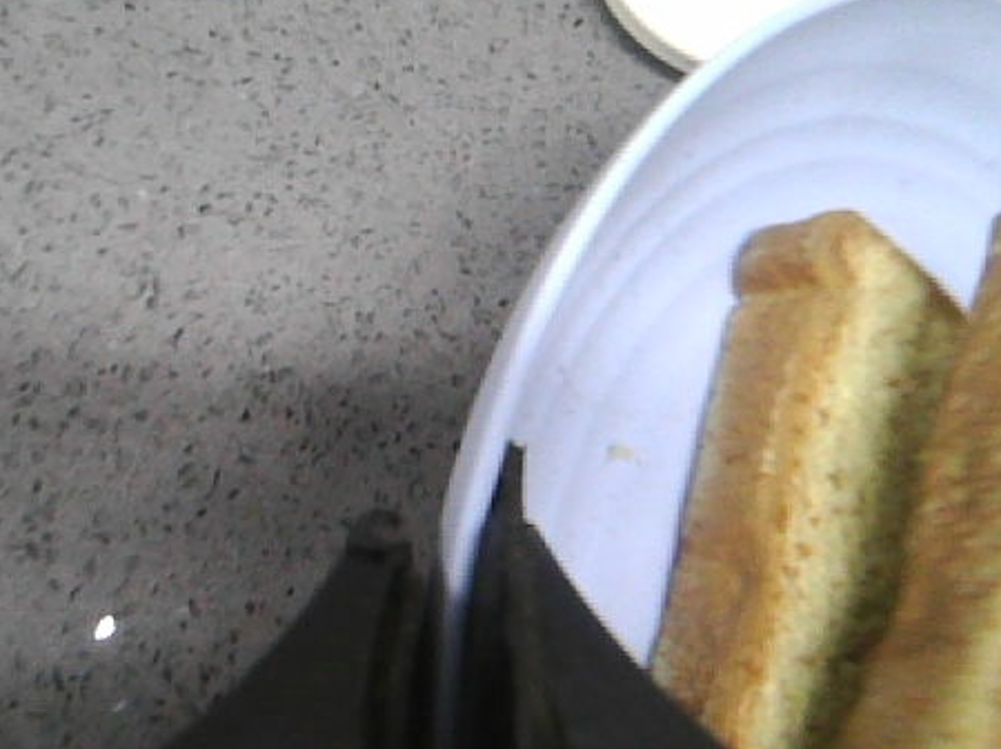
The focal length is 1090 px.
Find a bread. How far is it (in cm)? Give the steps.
Position in the image: (839, 341)
Endpoints: (697, 469), (904, 521)
Span in the image = √((904 - 697)² + (521 - 469)²) = 213 px
Actual span ≈ 3.5 cm
Distance from the camera = focal length · actual span / span in the image = 1090 · 3.5 / 213 = 17.9 cm
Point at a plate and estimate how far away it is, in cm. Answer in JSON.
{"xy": [913, 101], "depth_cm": 19.4}
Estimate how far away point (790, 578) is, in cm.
16.0
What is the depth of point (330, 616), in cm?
9.5
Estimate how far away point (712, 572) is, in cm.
18.1
